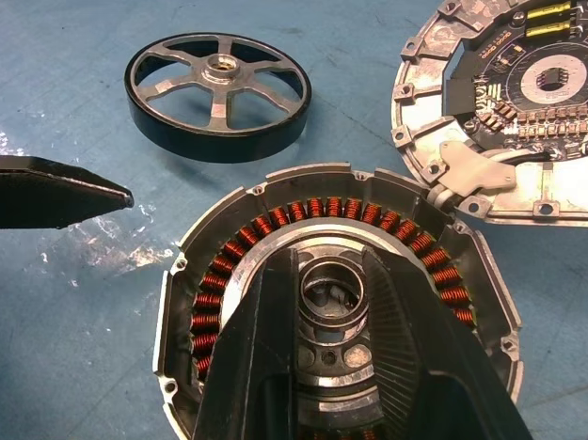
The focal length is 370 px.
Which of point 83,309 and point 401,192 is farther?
point 83,309

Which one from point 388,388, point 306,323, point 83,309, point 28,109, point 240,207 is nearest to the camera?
point 388,388

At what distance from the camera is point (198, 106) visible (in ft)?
0.664

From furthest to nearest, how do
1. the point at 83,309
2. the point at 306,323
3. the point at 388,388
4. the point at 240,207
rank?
the point at 83,309, the point at 240,207, the point at 306,323, the point at 388,388

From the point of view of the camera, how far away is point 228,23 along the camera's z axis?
0.249 meters

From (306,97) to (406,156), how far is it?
0.223 feet

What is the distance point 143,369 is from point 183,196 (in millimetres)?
75

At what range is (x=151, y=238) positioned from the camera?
158mm

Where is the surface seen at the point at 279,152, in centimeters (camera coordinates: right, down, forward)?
(-0.7, -3.2, 17.8)

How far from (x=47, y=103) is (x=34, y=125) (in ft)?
0.062

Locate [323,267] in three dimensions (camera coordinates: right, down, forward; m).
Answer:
(0.008, 0.014, 0.109)

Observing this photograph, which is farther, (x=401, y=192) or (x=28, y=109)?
(x=28, y=109)

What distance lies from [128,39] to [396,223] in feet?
0.763

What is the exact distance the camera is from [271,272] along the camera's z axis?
0.278 feet

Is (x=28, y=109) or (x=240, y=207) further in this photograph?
(x=28, y=109)

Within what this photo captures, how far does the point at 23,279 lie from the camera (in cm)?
15.4

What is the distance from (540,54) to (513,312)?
8.0cm

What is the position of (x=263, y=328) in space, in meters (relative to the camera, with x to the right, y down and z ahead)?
(-0.005, 0.020, 0.068)

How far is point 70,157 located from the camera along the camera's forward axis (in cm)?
19.2

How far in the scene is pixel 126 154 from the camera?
0.617 feet

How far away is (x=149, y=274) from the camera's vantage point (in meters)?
0.149

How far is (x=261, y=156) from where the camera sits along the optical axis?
0.539 feet

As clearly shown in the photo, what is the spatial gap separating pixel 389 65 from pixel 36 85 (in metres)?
0.218
